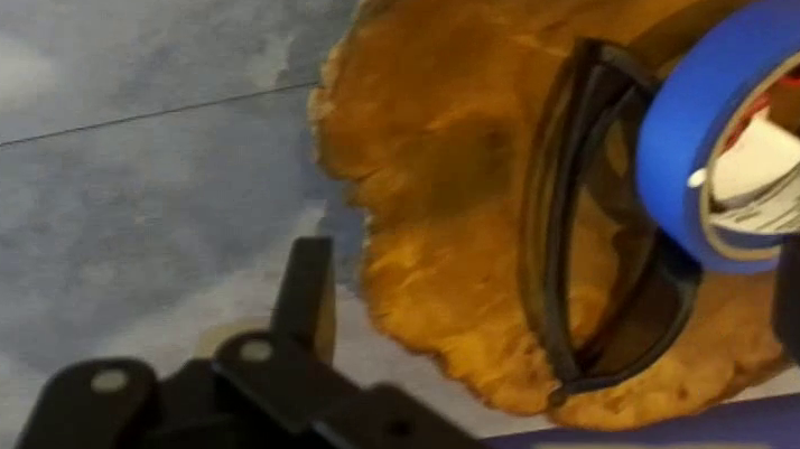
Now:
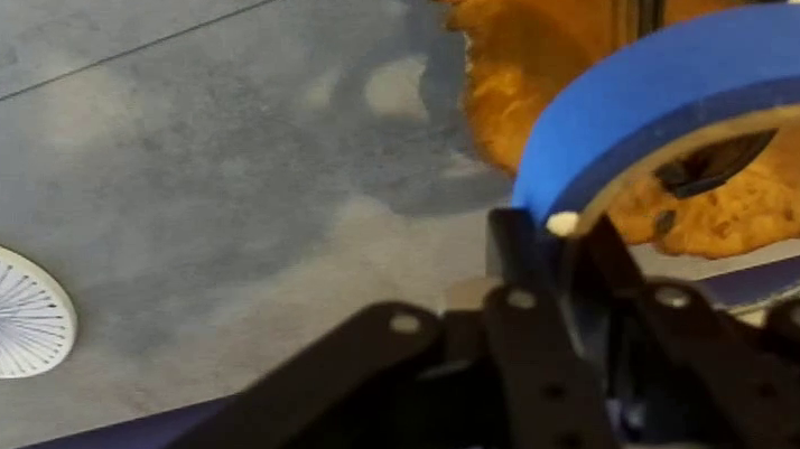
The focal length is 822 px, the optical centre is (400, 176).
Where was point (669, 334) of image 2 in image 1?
on the gripper
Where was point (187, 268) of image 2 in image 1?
[34, 370]
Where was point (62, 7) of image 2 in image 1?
out of view
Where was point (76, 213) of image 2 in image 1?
out of view
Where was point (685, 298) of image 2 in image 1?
on the gripper
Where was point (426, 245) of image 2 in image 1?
hidden
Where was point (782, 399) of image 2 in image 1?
on the gripper
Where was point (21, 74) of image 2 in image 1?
out of view
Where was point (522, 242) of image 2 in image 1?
on the gripper
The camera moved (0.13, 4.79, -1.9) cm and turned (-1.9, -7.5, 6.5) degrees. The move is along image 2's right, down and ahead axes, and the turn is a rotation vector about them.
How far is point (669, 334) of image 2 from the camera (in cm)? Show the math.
In image 1: it moves with the camera, so can't triangulate
Depth ≈ 11.7 cm
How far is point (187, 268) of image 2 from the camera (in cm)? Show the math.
In image 1: (34, 370)
Lens distortion: small
With the camera's turn undone = (34, 370) rotated by (1.9, 7.5, -6.5) degrees = (180, 365)
Disparity in y = 365 - 268 = 97 px
Pixels from centre = 365 - 176 = 189 px
Depth = (focal length * move down - pixels from centre * move ahead) / disparity = (822 * 4.79 - 189 * (-1.9)) / 97 = (3937.38 - (-359.1)) / 97 = 4296.48 / 97 = 44.3 cm
